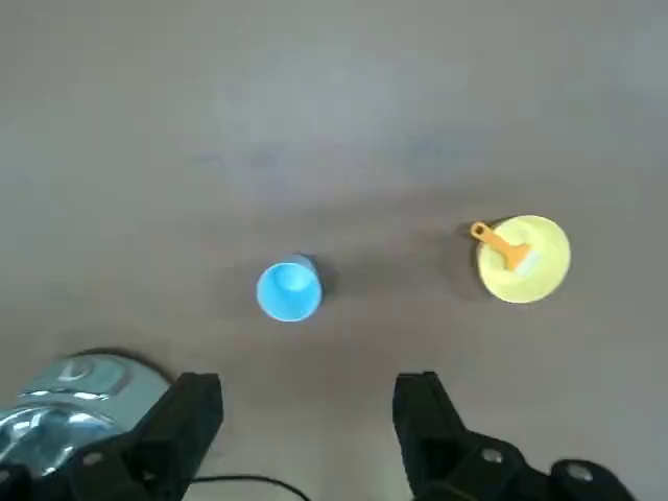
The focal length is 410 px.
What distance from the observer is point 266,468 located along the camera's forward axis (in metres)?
0.66

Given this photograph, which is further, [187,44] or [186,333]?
[186,333]

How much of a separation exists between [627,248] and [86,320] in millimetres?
790

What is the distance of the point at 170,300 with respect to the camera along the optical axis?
58.2 centimetres

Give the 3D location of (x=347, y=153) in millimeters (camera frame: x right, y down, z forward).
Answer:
(13, -134, 534)

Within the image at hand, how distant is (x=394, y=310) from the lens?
0.59 m

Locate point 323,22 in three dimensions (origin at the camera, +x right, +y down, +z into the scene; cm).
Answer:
(-1.8, -28.8, 49.6)

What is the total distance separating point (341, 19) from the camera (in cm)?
49.6

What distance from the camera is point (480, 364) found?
0.61 m

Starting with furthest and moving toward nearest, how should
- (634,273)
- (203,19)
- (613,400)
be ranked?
(613,400)
(634,273)
(203,19)

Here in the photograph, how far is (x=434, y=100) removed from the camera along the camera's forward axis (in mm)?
519

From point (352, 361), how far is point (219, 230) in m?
0.27

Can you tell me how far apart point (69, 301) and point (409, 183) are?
514 millimetres

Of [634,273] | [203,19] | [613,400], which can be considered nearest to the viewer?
[203,19]

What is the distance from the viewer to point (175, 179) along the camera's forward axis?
0.54m

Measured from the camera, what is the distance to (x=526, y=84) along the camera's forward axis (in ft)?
1.69

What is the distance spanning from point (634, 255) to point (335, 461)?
0.55 metres

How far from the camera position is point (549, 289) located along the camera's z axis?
21.05 inches

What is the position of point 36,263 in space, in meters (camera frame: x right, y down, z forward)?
(-0.427, 0.012, 0.567)

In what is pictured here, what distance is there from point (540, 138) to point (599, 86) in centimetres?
9.6

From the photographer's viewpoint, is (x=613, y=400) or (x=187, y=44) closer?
(x=187, y=44)

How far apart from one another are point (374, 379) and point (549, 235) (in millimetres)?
323
